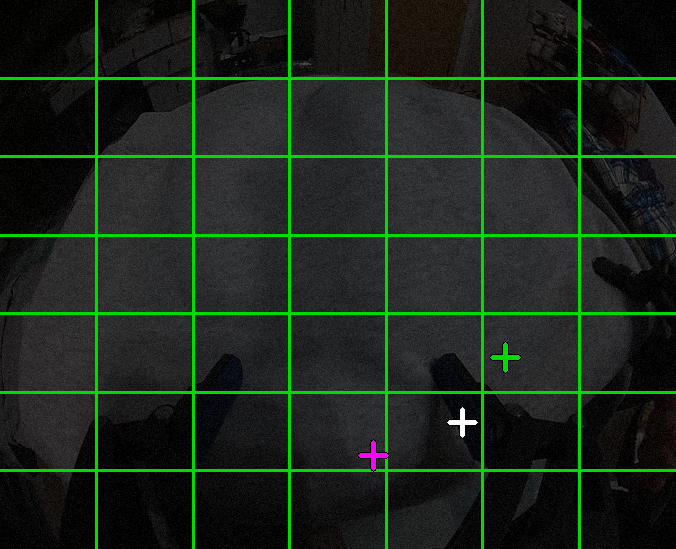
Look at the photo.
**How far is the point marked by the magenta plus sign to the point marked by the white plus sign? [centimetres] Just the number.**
3.8

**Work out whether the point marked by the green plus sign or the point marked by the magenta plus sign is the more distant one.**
point marked by the green plus sign

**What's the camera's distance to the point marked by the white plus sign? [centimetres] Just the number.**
8.1

